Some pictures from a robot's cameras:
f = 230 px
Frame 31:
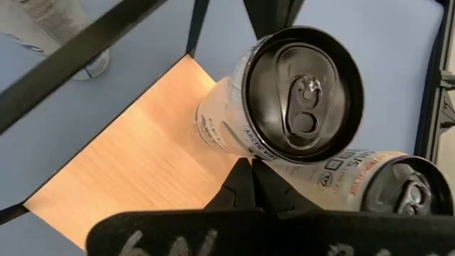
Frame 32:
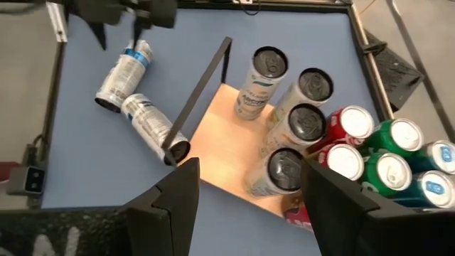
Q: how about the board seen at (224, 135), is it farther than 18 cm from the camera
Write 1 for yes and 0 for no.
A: 1
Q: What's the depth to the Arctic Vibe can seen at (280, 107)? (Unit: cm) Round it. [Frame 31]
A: 9 cm
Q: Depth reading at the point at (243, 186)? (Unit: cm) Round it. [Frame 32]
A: 41 cm
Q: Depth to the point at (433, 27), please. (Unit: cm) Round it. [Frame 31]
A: 39 cm
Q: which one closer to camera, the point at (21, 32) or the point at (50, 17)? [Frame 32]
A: the point at (50, 17)
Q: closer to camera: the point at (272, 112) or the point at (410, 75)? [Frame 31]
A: the point at (272, 112)
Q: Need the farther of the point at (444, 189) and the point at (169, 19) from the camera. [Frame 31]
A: the point at (169, 19)
